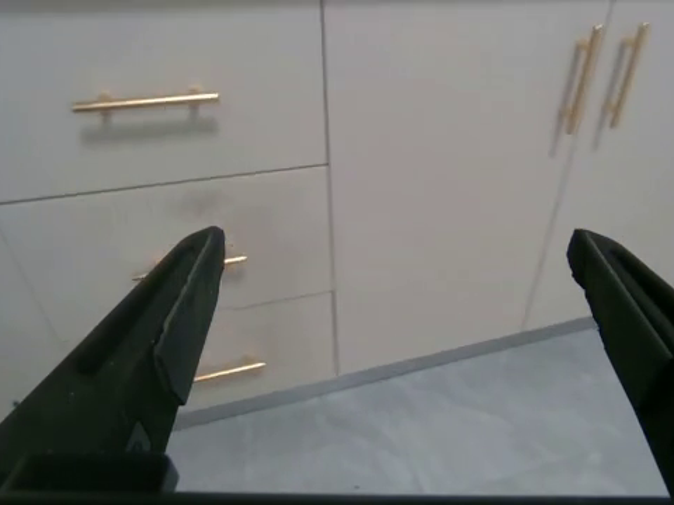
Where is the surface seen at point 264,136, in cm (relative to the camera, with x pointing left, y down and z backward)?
(9.6, -15.6, -62.3)

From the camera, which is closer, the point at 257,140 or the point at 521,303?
the point at 257,140

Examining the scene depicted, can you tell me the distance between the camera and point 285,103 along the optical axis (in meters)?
0.61

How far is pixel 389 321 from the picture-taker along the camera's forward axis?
0.93m

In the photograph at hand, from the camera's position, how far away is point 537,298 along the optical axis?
1.02 meters

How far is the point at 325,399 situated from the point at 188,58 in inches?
27.27

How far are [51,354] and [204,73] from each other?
0.49 meters

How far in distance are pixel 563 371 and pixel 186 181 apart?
888 mm

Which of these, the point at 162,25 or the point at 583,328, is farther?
the point at 583,328

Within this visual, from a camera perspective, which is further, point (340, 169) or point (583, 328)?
point (583, 328)

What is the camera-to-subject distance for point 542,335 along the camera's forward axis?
108.4cm

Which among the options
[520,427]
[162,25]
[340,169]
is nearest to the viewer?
[162,25]

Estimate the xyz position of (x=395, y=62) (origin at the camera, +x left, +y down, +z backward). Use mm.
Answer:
(-79, -257, -615)

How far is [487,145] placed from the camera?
2.426 ft

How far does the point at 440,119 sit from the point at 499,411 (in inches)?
24.50

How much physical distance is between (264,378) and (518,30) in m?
0.75

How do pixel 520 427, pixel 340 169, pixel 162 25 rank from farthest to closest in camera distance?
pixel 520 427, pixel 340 169, pixel 162 25

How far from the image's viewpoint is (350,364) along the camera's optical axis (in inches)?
38.57

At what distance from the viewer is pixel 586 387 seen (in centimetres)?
98.3

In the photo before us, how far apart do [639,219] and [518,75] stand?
0.51m

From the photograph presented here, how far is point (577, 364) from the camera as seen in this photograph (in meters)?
1.02

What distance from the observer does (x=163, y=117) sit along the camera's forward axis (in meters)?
0.57

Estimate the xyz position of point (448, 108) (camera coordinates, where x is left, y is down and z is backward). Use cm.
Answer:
(-16.8, -21.7, -68.0)
